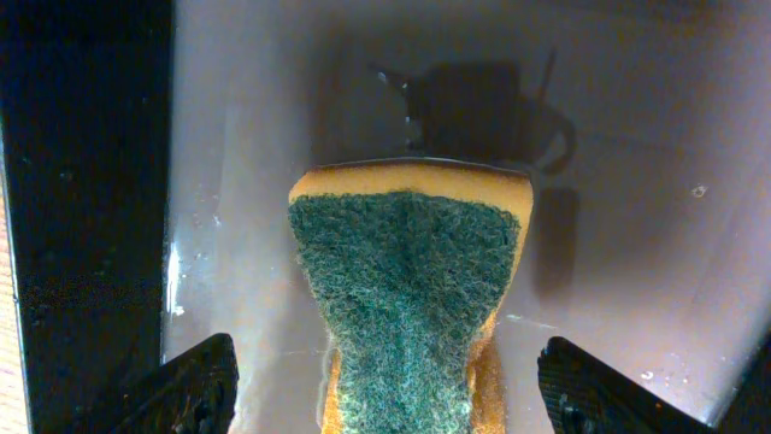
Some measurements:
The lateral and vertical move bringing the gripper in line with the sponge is 0.006 metres to the right and 0.034 metres up.
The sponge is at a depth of 0.082 metres.
